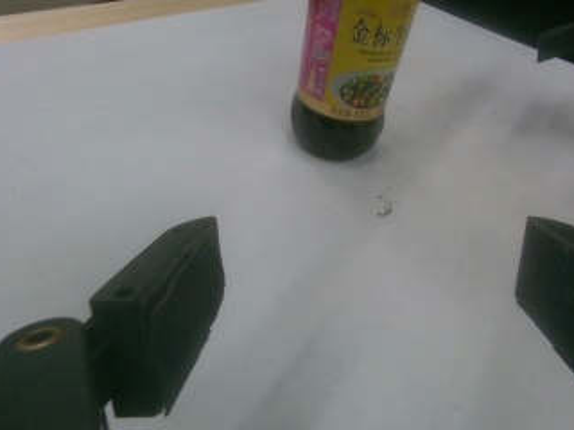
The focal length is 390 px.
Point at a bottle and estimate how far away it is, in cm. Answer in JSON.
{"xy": [356, 29], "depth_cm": 20.5}
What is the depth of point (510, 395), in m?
0.176
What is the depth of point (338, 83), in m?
0.227
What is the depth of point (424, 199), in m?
0.261
